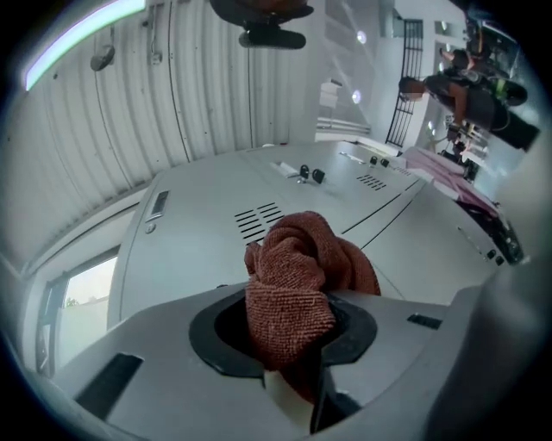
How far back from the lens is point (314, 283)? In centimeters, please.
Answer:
7.1 cm.
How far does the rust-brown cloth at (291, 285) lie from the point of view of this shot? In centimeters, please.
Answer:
6.8 cm.
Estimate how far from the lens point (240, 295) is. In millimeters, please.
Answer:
73 mm.
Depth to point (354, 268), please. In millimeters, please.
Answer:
94 mm.
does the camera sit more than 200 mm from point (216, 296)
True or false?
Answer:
False.
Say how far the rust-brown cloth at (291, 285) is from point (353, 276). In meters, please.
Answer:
0.059 m.
